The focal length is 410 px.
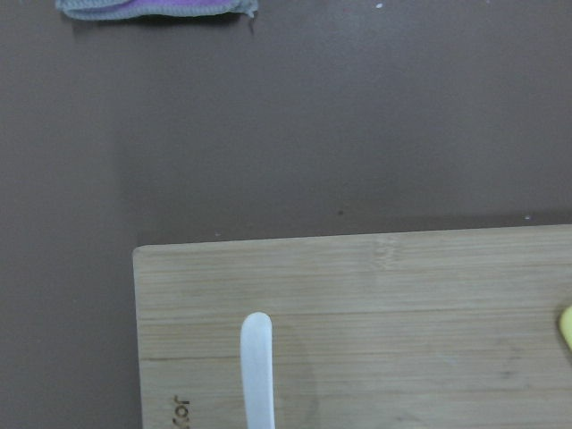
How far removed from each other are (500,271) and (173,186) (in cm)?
19.3

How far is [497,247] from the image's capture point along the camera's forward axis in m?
0.23

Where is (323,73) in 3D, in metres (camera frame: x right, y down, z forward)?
(0.022, -0.083, 0.246)

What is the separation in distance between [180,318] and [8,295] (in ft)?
0.39

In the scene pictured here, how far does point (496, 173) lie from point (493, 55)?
0.224ft

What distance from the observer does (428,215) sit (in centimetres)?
24.2

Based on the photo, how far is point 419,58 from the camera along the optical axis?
0.24 meters

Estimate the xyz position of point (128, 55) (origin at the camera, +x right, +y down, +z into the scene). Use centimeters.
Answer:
(-9.7, -9.7, 25.3)

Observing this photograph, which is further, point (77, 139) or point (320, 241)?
point (77, 139)

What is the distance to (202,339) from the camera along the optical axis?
235mm

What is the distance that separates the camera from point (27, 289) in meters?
0.26

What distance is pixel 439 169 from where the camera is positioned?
0.792ft

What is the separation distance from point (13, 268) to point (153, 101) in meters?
0.14

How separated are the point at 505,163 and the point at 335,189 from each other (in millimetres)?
99

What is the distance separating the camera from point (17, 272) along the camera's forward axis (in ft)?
0.86

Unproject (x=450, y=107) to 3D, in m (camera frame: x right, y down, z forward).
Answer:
(0.095, -0.062, 0.241)

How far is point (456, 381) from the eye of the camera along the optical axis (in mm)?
226

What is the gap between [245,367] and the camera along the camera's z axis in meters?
0.23

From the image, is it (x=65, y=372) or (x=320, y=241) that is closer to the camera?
(x=320, y=241)

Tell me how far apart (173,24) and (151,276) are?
152 millimetres
